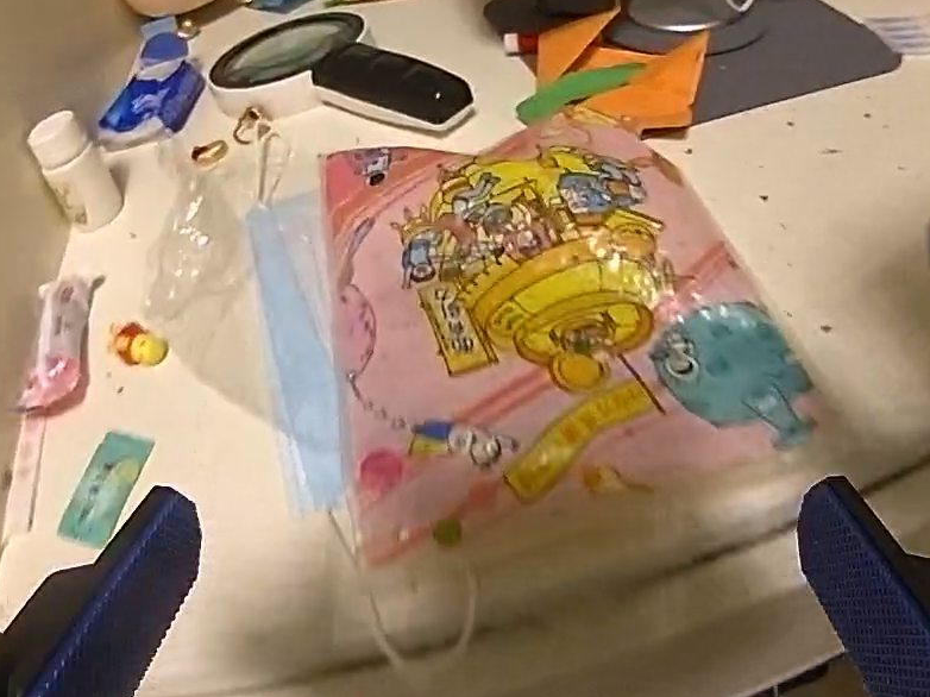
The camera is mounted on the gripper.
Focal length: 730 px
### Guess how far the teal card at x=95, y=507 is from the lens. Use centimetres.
23.2cm

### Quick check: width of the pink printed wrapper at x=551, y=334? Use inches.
5.9in

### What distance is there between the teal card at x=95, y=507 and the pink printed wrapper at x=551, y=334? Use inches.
7.1in

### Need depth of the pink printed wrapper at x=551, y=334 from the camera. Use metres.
0.246m

